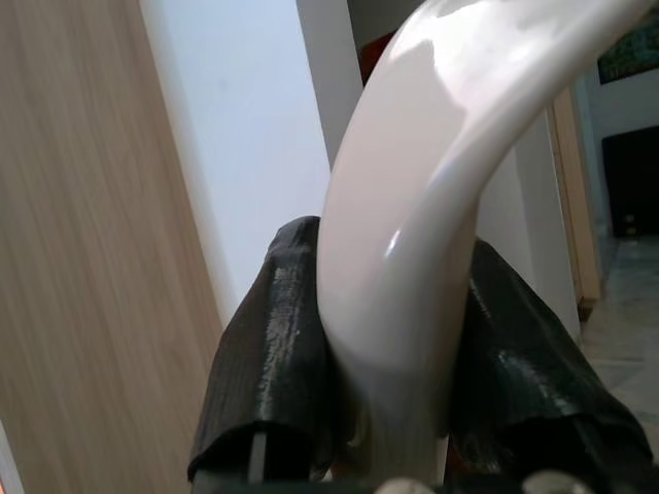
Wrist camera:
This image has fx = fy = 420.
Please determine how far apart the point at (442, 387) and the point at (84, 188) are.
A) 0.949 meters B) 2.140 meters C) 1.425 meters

A) 0.949 meters

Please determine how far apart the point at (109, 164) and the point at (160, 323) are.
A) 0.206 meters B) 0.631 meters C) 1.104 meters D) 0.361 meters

D) 0.361 meters

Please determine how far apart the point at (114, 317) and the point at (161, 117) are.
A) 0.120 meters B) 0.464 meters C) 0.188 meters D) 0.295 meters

B) 0.464 meters

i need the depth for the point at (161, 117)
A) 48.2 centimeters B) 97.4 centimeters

B) 97.4 centimeters

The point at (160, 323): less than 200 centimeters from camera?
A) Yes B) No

A) Yes

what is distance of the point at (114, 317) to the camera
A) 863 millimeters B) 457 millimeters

A) 863 millimeters

